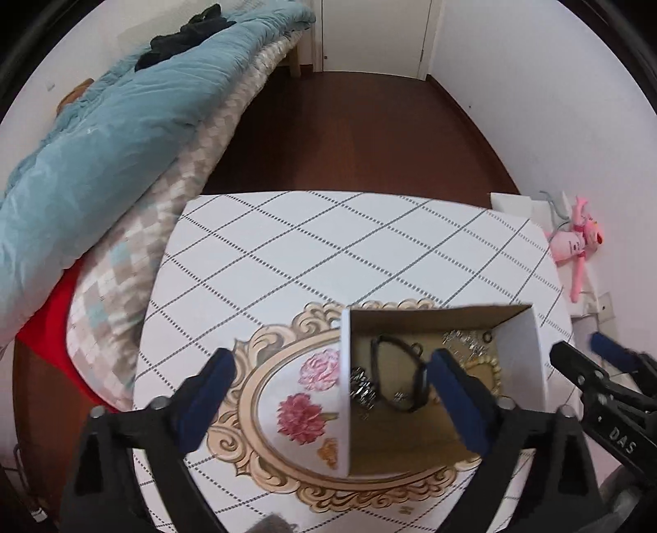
Input: distance camera point (275, 312)
Give it in mm. Number only.
Output: 243
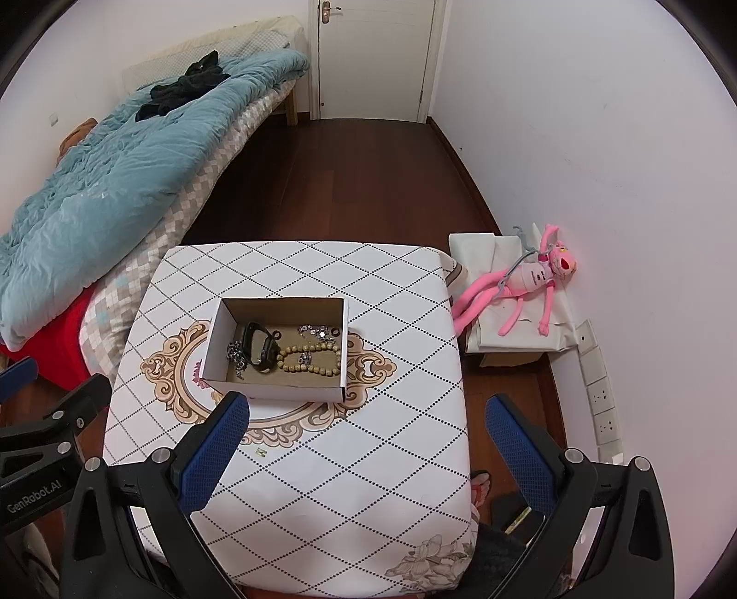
Input: distance camera point (333, 265)
Give it in mm. Number only.
Output: 478
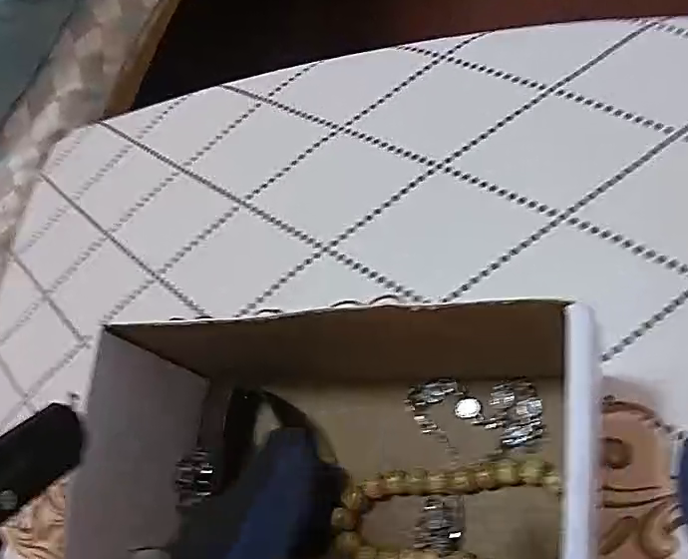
Input: distance camera point (673, 554)
Give it in mm. Number only.
Output: 166
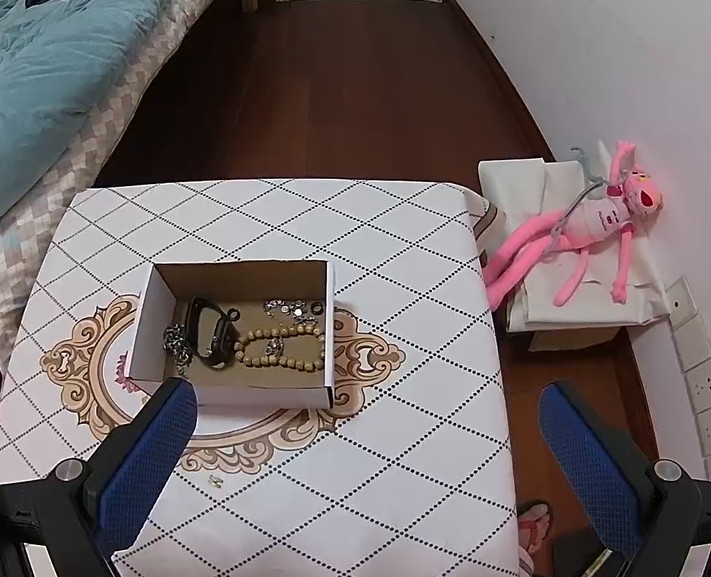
Input: distance camera point (523, 389)
Give it in mm. Number only.
Output: 825
